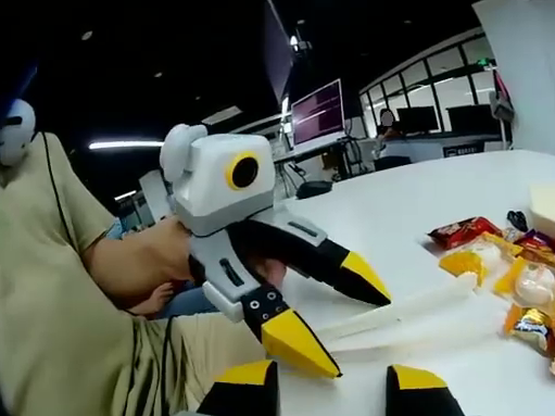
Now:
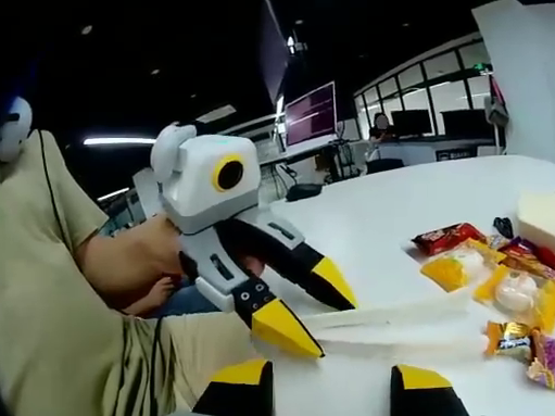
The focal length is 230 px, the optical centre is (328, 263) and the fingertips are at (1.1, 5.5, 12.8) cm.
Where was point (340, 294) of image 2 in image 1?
[372, 287]
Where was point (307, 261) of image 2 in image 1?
[335, 256]
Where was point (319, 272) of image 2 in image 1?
[349, 266]
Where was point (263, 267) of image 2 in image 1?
[284, 268]
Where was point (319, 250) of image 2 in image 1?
[344, 245]
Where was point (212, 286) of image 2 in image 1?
[220, 292]
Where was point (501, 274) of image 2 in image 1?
[519, 267]
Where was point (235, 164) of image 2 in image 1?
[249, 161]
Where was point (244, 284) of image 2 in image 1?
[255, 291]
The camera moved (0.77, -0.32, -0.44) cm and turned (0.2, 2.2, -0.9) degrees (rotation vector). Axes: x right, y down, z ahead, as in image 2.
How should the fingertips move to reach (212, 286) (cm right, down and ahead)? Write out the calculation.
Match in image 1: (220, 292)
Lens distortion: too large to triangulate
Depth ≈ 13.9 cm
Right of the camera ≈ -7.8 cm
Down from the camera ≈ 1.5 cm
Offset = (right, down, depth) − fingertips = (-7.8, 1.5, 13.9) − (1.1, 5.5, 12.8) = (-8.9, -4.0, 1.1) cm
Between the fingers? no
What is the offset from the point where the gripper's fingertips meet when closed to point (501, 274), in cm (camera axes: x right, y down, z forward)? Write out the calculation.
Match in image 1: (519, 267)
Lens distortion: too large to triangulate
Depth ≈ 15.3 cm
Right of the camera ≈ 14.5 cm
Down from the camera ≈ 0.9 cm
Offset = (right, down, depth) − fingertips = (14.5, 0.9, 15.3) − (1.1, 5.5, 12.8) = (13.4, -4.6, 2.5) cm
Between the fingers? no
